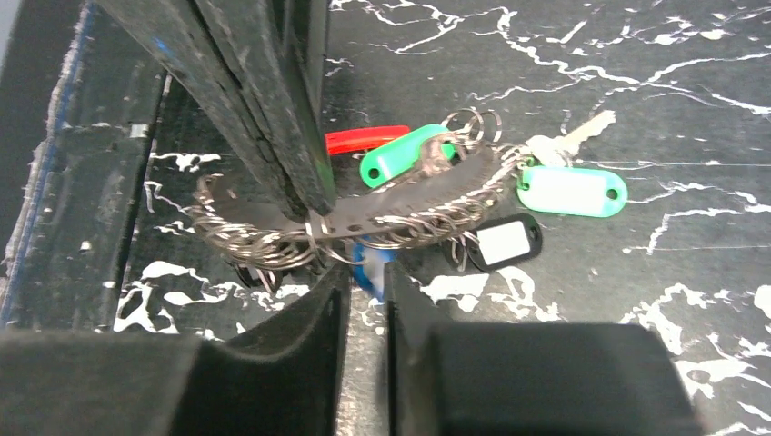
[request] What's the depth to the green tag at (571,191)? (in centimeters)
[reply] 18.4 centimeters
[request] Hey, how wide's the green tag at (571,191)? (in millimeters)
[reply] 22 millimeters
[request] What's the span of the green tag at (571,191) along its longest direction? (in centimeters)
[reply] 4.9 centimeters
